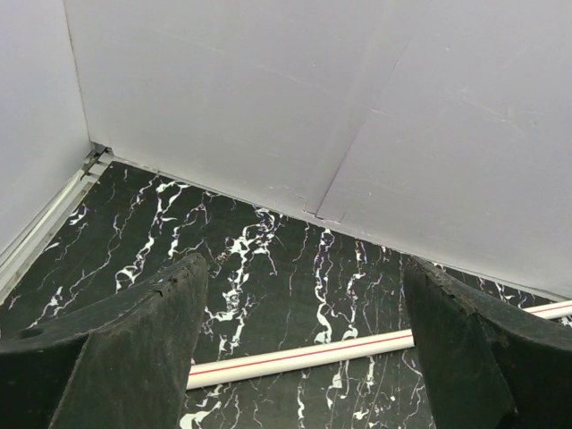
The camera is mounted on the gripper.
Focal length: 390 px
Question: Camera distance of pixel column 291, row 64?
Answer: 48.7 cm

Question: What's the z-distance of pixel column 460, row 168 from the camera?
Answer: 54.8 cm

Question: Could you estimate how far pixel column 322, row 371 is from the camera?
Answer: 50.5 cm

Question: Checking: how far is pixel column 542, row 189 from my camera right now?
Answer: 54.8 cm

Question: What is the Euclidean distance between pixel column 553, row 271 and pixel column 291, row 64?
Answer: 59.3 cm

